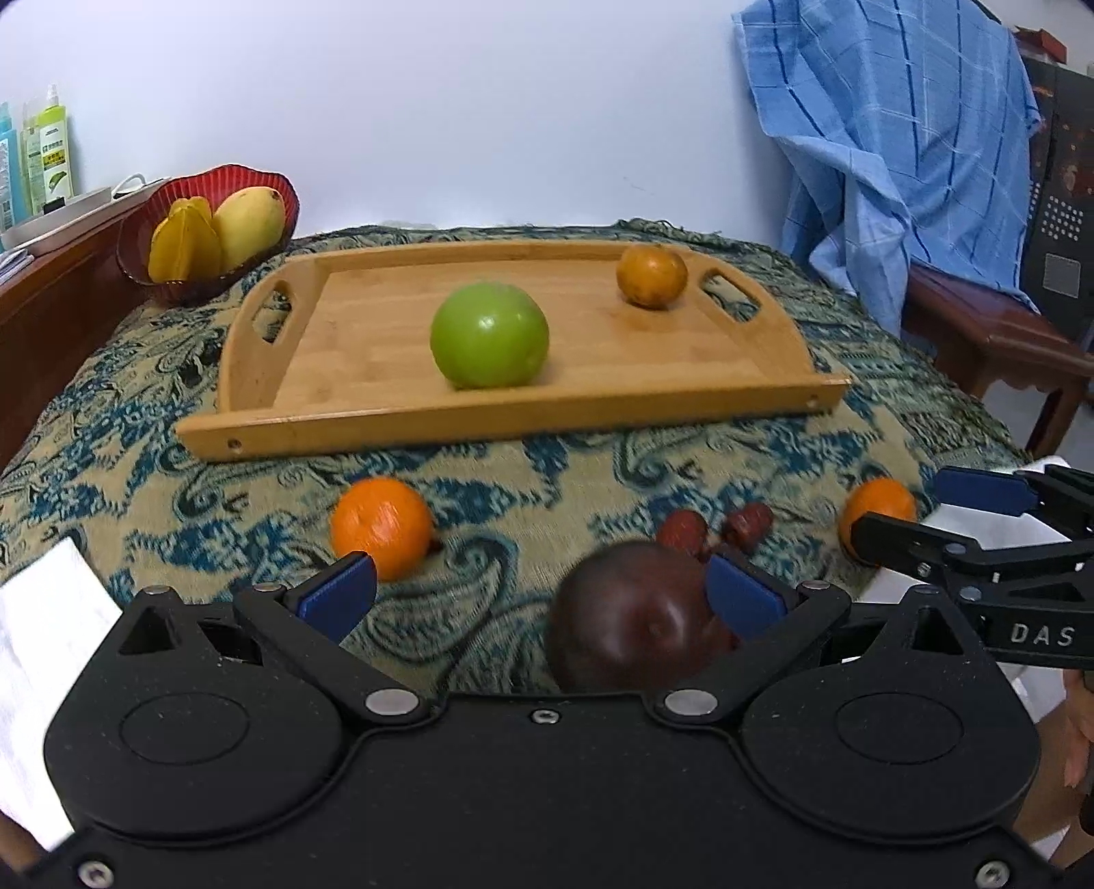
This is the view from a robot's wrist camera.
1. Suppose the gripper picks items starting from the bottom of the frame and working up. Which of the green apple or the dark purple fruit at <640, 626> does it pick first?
The dark purple fruit.
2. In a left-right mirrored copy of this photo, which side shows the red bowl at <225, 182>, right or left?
Right.
